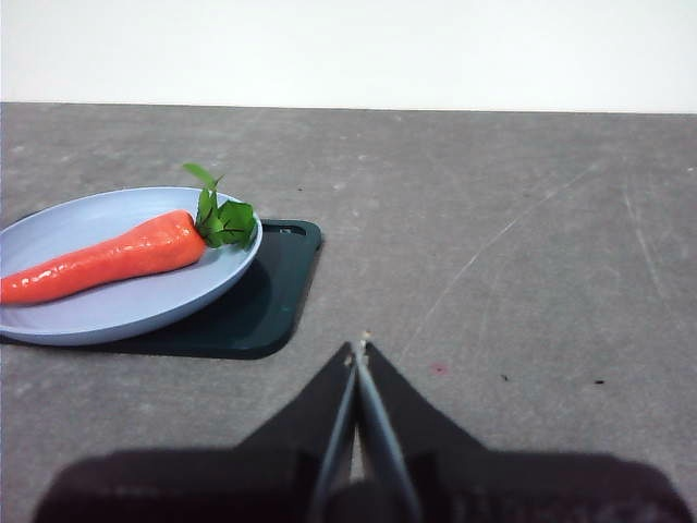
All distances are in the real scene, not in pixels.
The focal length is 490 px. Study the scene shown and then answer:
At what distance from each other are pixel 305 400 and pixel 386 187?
0.415 m

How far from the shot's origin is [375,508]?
0.102 meters

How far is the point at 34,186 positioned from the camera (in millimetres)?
508

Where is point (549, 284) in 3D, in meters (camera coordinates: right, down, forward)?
(0.138, 0.018, 0.354)

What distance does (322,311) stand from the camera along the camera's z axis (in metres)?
0.334

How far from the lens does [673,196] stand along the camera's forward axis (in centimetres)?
46.4

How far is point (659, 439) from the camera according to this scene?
9.63 inches

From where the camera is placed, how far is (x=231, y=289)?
0.347 metres

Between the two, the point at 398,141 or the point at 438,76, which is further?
the point at 438,76

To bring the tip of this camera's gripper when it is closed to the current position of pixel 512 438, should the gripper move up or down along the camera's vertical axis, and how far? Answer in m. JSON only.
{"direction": "down", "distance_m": 0.060}

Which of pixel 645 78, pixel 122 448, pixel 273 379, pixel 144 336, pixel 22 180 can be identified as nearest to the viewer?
pixel 122 448

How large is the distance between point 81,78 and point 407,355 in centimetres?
71.3

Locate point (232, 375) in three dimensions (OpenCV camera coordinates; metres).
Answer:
(-0.073, 0.067, 0.287)

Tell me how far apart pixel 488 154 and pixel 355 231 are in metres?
0.233

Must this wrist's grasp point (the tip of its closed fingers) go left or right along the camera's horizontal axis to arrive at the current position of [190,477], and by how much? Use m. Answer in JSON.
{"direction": "left", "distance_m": 0.019}

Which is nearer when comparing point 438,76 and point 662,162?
point 662,162

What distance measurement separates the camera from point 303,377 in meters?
0.285

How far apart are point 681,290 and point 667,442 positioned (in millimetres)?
143

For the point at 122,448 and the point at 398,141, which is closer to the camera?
the point at 122,448

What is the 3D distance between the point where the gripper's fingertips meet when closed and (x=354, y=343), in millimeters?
185

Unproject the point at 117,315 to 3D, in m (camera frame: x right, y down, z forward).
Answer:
(-0.155, 0.036, 0.318)

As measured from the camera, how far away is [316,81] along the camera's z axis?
712mm

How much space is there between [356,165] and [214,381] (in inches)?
12.90

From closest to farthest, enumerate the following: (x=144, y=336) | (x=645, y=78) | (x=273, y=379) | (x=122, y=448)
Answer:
(x=122, y=448) < (x=273, y=379) < (x=144, y=336) < (x=645, y=78)

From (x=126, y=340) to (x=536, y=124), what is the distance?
1.859ft

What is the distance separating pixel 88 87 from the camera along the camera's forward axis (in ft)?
2.461

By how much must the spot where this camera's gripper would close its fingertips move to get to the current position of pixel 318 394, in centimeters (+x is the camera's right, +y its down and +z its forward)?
(-0.9, -0.3, -2.6)
